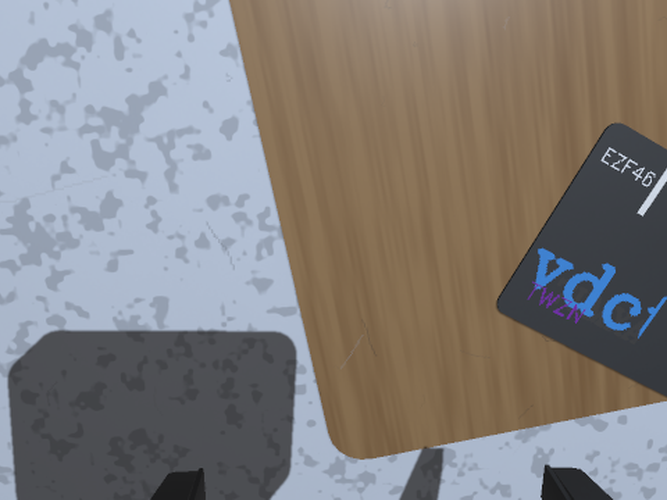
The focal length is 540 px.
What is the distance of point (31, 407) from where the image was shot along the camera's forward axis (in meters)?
0.14

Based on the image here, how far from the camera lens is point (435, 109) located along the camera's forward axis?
0.419 feet

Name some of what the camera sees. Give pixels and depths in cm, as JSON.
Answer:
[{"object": "card", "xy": [655, 278], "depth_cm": 14.1}]

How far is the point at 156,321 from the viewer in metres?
0.14

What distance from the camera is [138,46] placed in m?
0.12

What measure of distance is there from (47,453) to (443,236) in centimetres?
12.2

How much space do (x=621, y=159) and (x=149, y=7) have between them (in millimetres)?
116

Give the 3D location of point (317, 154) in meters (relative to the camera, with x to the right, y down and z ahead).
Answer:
(-0.004, -0.023, 0.129)

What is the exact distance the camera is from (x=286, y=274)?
13.7 cm

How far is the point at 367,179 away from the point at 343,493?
0.09m

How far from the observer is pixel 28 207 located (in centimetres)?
12.9

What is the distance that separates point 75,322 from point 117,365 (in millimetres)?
15

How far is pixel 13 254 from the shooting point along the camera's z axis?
0.13 m

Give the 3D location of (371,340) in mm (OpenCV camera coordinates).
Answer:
(10, 24, 142)

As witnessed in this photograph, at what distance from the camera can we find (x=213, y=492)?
152mm
